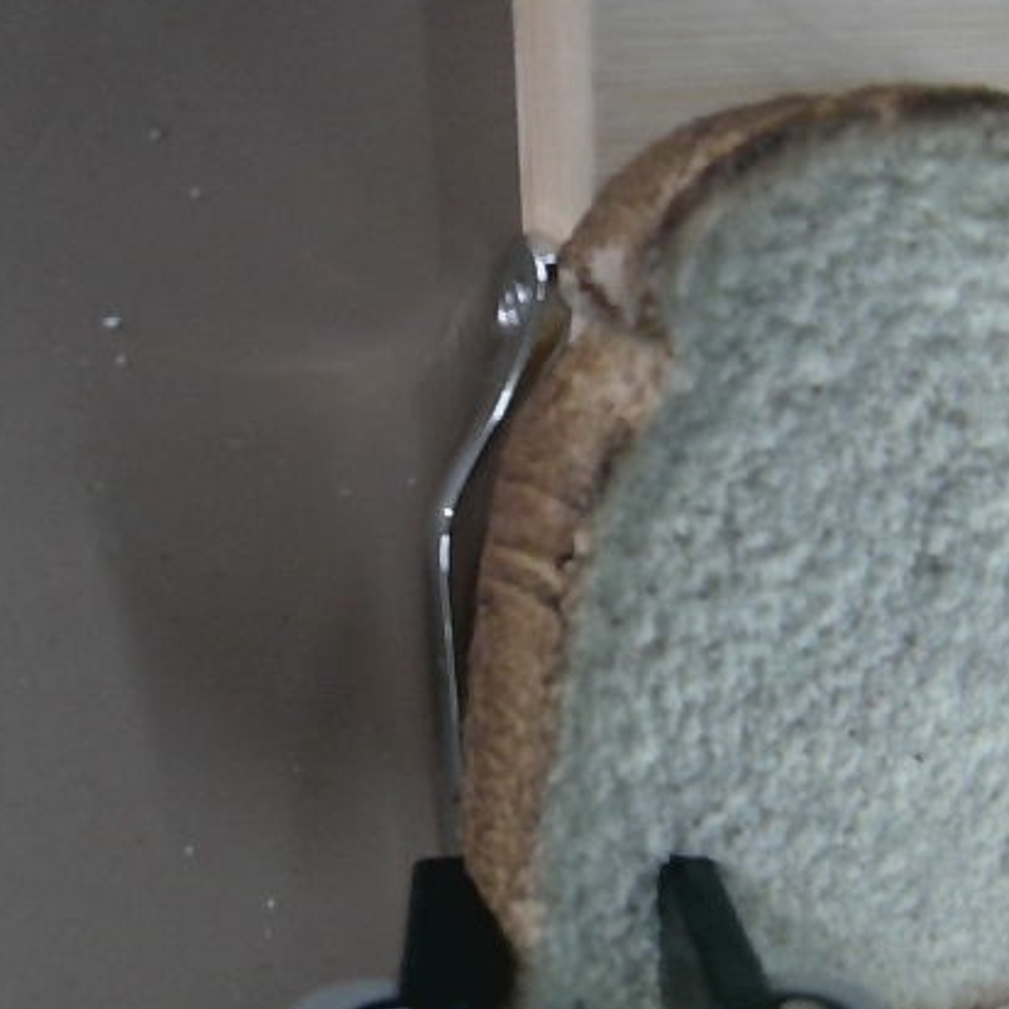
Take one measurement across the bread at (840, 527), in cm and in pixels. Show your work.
Physical size ≈ 11.3 cm
Endpoints: (791, 972), (889, 89)
Size in the image = √((889 − 791)² + (972 − 89)²) = 888 px
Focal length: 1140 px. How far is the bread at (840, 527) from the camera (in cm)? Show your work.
Depth = focal length × physical size ÷ size in the image = 1140 × 11.3 ÷ 888 = 14.5 cm
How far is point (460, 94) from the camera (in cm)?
13.4
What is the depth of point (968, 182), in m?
0.132
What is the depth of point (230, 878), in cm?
15.2
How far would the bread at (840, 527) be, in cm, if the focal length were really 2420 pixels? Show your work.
Depth = focal length × physical size ÷ size in the image = 2420 × 11.3 ÷ 888 = 30.8 cm
